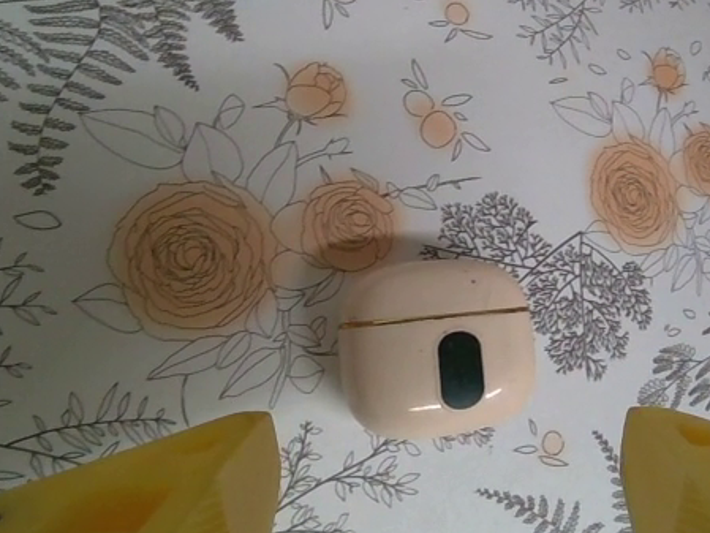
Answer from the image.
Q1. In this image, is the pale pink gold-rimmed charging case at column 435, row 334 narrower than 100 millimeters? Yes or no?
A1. yes

